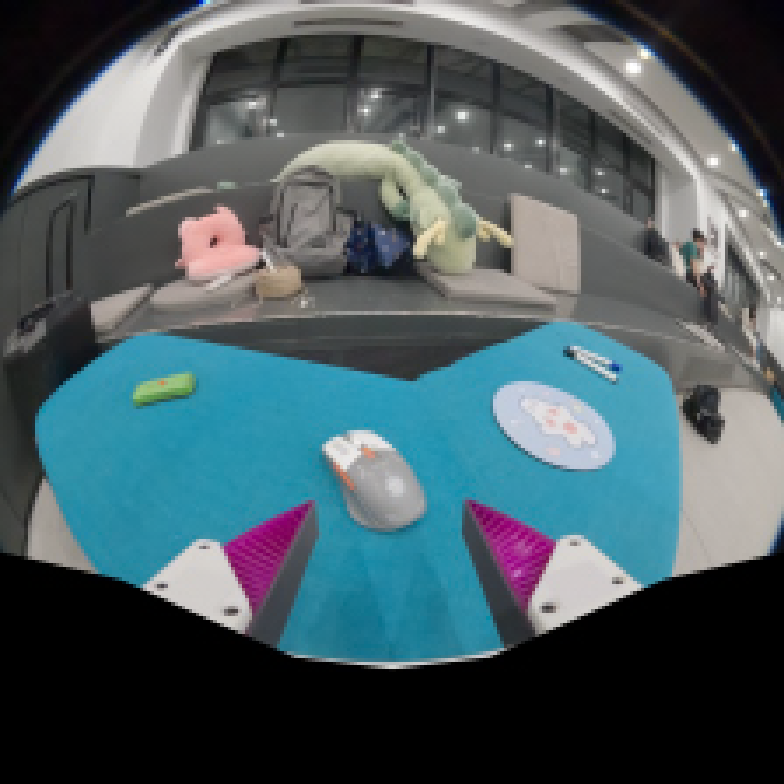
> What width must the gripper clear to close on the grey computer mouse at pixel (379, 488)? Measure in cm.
Probably around 5.9 cm.
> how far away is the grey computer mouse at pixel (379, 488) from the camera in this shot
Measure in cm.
Looks like 24.7 cm.
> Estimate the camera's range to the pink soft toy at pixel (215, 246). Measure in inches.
Estimated at 36.5 in.
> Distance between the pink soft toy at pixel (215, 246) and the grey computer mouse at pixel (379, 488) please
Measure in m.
About 1.142 m, straight-line.
